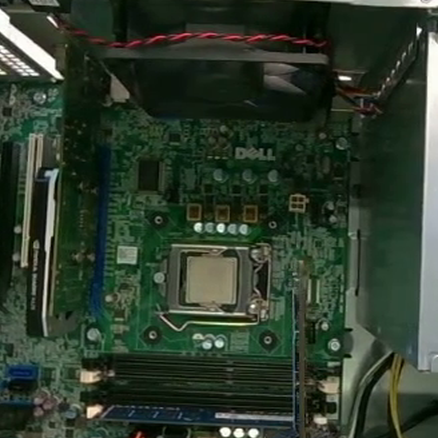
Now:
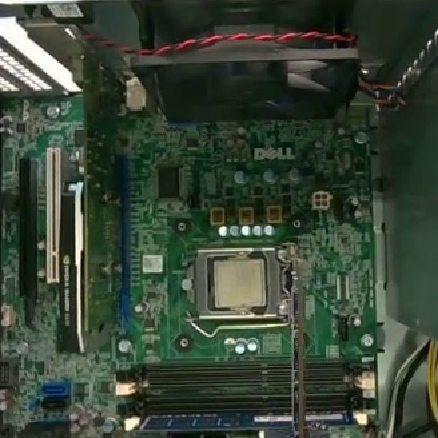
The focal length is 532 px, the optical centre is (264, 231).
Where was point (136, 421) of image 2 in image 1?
[99, 409]
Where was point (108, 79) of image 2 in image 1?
[94, 69]
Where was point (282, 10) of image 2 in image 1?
[254, 11]
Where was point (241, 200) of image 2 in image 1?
[218, 198]
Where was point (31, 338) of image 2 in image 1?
[2, 320]
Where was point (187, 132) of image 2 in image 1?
[170, 127]
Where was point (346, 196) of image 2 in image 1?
[323, 201]
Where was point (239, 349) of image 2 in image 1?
[206, 345]
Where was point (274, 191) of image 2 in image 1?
[252, 191]
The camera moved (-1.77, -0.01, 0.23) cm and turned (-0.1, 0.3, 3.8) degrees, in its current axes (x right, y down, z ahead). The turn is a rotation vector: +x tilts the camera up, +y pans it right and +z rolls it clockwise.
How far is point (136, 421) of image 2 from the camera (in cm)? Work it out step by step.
In image 1: (99, 409)
Lens distortion: small
With the camera's turn undone = (99, 409) rotated by (0.1, -0.3, -3.8) degrees = (108, 419)
Shift in x = 108 - 136 = -28 px
Pixels from centre = 108 - 264 = -156 px
Depth = (focal length × move right - pixels from centre × move ahead) / shift = (532 × (-1.77) - (-156) × 0.23) / (-28) = (-941.64 - (-35.88)) / (-28) = -905.76 / (-28) = 32.3 cm
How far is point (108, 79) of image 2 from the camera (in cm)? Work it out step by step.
In image 1: (94, 69)
Lens distortion: small
With the camera's turn undone = (94, 69) rotated by (0.1, -0.3, -3.8) degrees = (80, 79)
Shift in x = 80 - 108 = -28 px
Pixels from centre = 80 - 264 = -184 px
Depth = (focal length × move right - pixels from centre × move ahead) / shift = (532 × (-1.77) - (-184) × 0.23) / (-28) = (-941.64 - (-42.32)) / (-28) = -899.32 / (-28) = 32.1 cm
